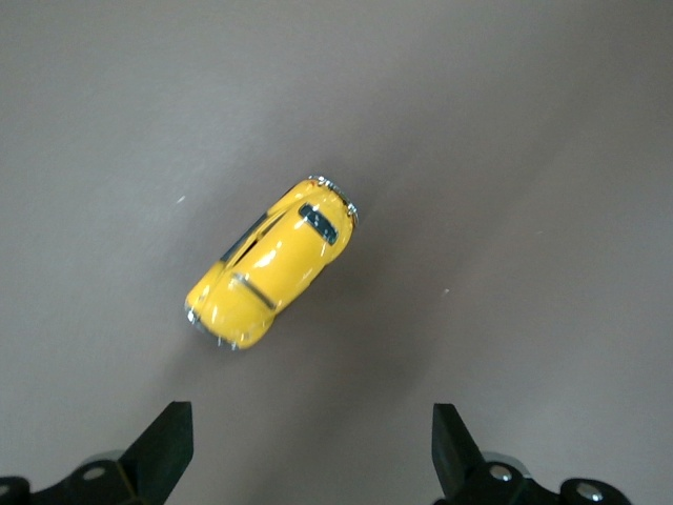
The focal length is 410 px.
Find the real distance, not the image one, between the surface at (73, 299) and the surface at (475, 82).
27.7 centimeters

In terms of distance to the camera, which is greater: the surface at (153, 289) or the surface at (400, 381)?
the surface at (400, 381)

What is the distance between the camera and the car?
20.6 centimeters

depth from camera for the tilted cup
tilted cup not visible

